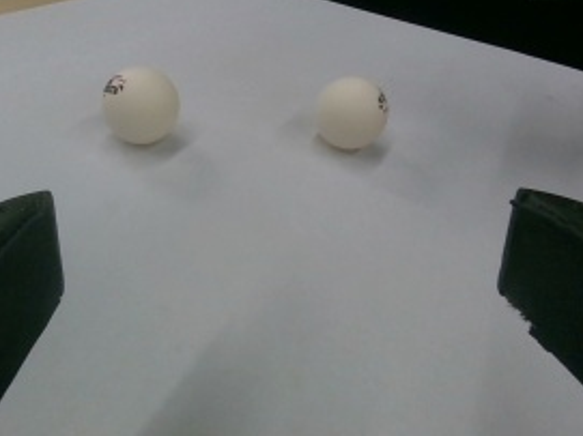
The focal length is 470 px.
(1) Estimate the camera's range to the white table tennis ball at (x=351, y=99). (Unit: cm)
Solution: 24.2 cm.
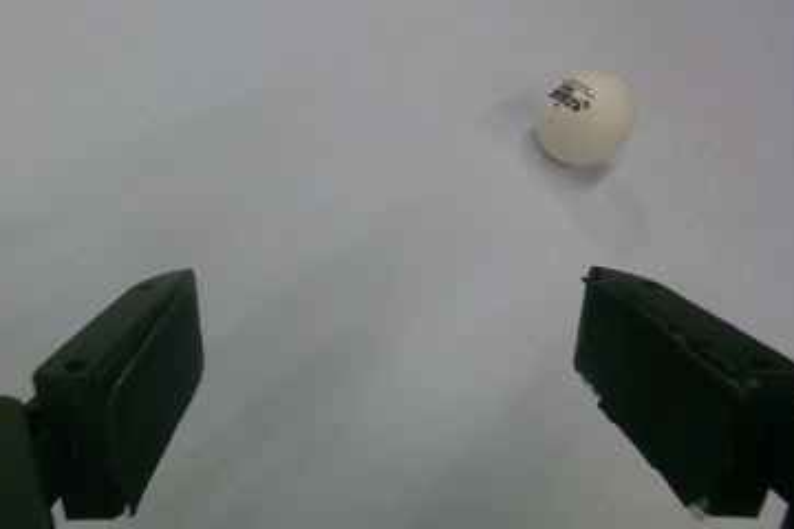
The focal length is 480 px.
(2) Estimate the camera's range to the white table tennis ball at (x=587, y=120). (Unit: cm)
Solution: 19.3 cm.
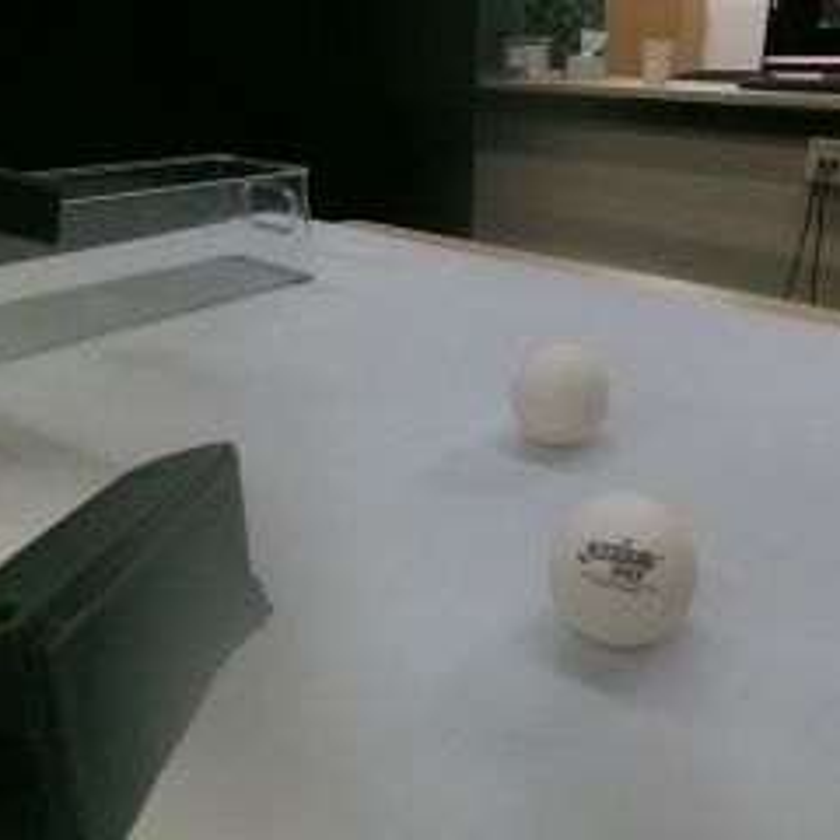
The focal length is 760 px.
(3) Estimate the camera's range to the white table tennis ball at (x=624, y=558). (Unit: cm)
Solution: 18.5 cm.
